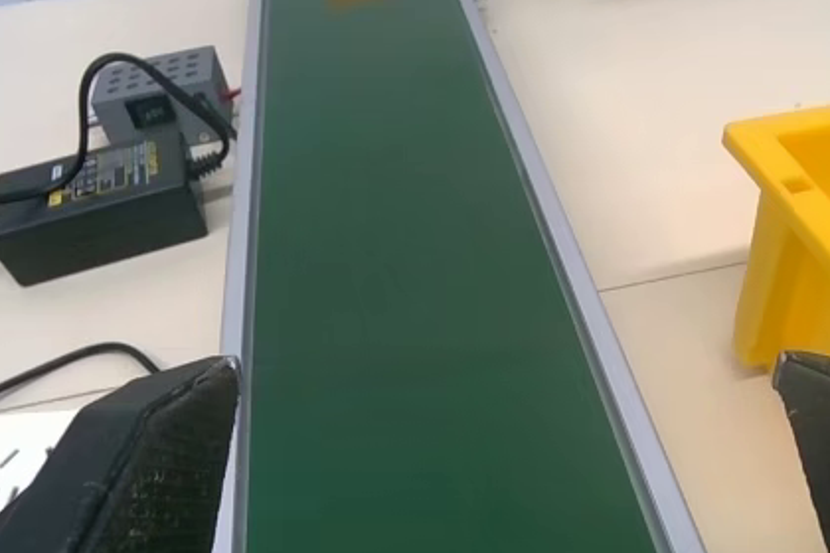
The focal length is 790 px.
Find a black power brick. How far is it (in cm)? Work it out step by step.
Location: (133, 202)
Edge pixels: (81, 170), (107, 263)
Span in pixels = sqrt((107 - 81)**2 + (263 - 170)**2) = 97 px
True span ~ 4.3 cm
Distance = focal length * true span / span in pixels = 790 * 4.3 / 97 = 35.0 cm
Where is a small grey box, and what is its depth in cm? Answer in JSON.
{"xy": [127, 103], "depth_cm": 38.4}
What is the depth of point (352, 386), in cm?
18.7
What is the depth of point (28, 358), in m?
0.309
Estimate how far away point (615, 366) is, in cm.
18.3
